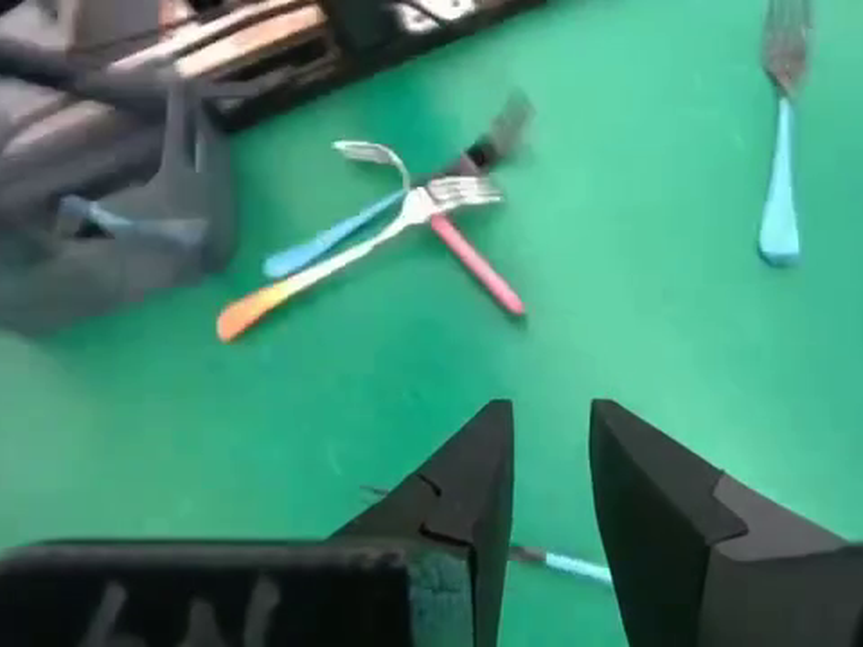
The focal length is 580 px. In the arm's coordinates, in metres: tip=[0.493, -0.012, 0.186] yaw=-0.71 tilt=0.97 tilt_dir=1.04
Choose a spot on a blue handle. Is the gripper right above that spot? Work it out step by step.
Blue handle: at (779, 218)
Where the gripper would land: (626, 591)
Offset right in the picture ≈ 0.111 m
Offset up in the picture ≈ 0.192 m
Picture right, in the arm's axes = (cos(yaw), sin(yaw)) = (cos(-0.71), sin(-0.71)) = (0.758, -0.652)
Picture up, in the arm's axes = (-sin(yaw), cos(yaw)) = (0.652, 0.758)
Move = offset right × picture right + offset up × picture up = 0.111 × (0.758, -0.652) + 0.192 × (0.652, 0.758) = (0.209, 0.073) m
New position = tip + move = (0.493, -0.012) + (0.209, 0.073) = (0.702, 0.061) m
Distance to move = √(0.209² + 0.073²) = 0.221 m
Lined up (within 0.02 m)? 0.221 ≥ 0.02, so no
